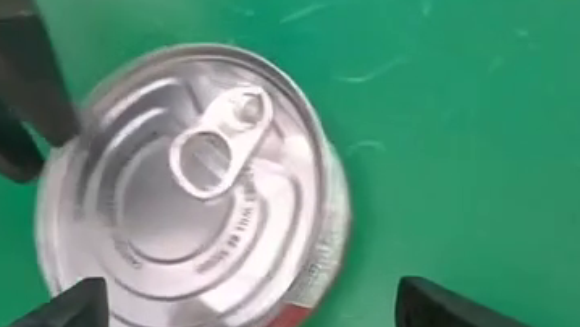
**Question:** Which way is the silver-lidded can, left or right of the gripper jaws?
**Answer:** left

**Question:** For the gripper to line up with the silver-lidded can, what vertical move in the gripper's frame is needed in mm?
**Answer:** up 10

